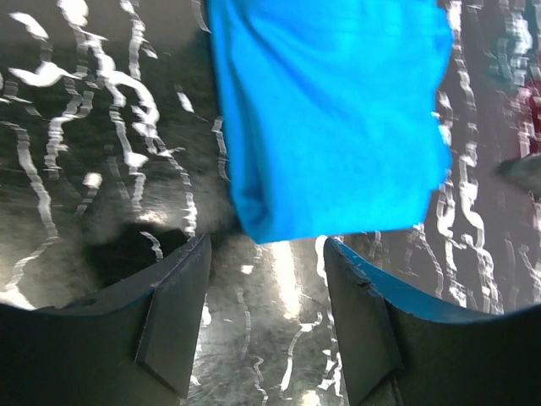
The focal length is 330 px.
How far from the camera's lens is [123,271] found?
15.4cm

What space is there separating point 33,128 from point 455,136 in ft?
0.989

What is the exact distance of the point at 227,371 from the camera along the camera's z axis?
180 mm

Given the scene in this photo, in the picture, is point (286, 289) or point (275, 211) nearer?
point (275, 211)

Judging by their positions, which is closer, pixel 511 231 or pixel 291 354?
pixel 291 354

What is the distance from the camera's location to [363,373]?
0.093m

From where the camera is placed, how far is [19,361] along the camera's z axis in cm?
4.2

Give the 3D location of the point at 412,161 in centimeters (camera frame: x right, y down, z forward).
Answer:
(9.1, -2.9, 21.3)

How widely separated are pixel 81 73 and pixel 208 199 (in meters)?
0.082

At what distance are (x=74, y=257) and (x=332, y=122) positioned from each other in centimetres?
15.2

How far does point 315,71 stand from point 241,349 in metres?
0.163

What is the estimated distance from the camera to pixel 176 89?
16.7 cm

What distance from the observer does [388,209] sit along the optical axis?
209 millimetres

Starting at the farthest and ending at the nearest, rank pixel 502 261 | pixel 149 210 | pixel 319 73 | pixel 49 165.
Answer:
pixel 502 261 > pixel 319 73 > pixel 149 210 > pixel 49 165

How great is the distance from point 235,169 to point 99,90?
73 millimetres

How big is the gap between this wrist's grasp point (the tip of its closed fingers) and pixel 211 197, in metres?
0.047

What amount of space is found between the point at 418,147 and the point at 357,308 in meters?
0.150

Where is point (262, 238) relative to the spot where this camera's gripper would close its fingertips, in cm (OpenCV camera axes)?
(-0.3, -0.2, 2.0)

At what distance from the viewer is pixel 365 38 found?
20.2 centimetres

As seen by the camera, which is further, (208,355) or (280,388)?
(280,388)

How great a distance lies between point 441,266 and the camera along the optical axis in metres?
0.275

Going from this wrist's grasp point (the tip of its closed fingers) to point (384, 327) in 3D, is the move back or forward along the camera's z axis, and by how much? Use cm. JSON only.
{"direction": "back", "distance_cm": 7.3}

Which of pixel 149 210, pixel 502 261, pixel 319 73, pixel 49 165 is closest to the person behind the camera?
pixel 49 165

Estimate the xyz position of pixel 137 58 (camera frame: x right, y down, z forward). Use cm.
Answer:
(-6.5, -7.1, 15.8)

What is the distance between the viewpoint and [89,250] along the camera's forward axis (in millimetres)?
147

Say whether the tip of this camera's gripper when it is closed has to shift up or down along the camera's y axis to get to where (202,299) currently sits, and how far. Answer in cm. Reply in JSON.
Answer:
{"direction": "down", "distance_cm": 1.9}

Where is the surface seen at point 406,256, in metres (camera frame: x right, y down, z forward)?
(0.103, 0.039, 0.252)
